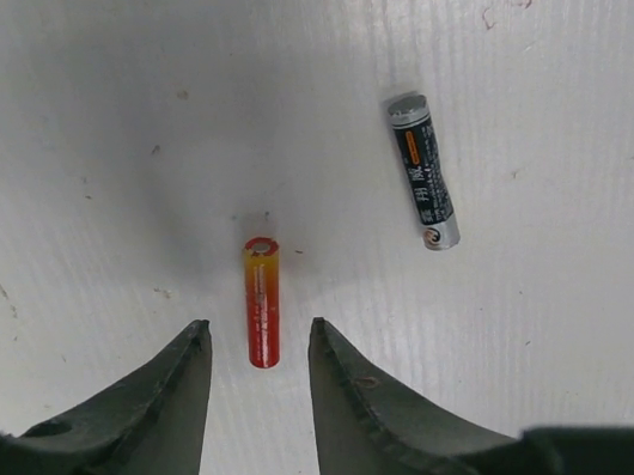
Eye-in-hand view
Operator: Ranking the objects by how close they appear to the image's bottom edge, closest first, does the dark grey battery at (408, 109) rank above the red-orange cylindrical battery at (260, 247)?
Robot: no
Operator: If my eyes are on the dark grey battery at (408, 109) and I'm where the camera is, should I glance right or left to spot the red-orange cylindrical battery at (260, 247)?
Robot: left
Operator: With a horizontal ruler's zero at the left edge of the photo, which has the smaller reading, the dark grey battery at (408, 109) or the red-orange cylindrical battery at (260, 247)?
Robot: the red-orange cylindrical battery
